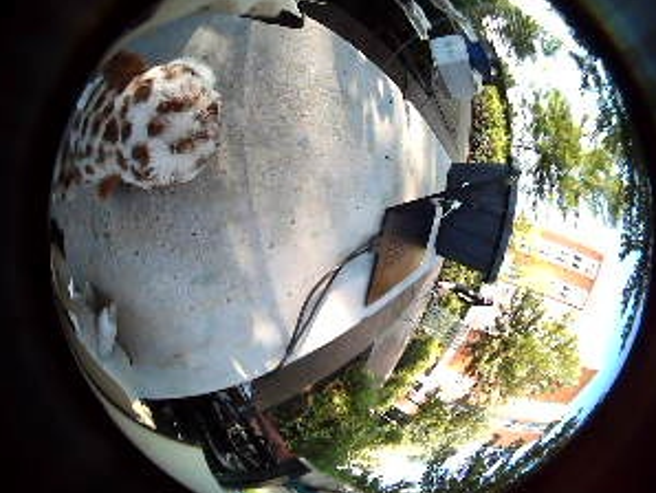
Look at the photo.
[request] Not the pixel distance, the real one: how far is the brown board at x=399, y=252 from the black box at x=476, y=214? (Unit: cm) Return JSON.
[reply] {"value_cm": 43}
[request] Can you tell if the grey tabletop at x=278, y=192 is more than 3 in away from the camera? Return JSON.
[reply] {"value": true}
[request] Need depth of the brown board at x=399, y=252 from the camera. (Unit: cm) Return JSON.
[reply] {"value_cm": 40}
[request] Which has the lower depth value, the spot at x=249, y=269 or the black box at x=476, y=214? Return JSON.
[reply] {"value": "spot at x=249, y=269"}
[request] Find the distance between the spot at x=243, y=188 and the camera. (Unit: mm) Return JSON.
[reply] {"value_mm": 149}
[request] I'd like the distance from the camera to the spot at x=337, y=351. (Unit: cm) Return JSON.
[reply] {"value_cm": 147}
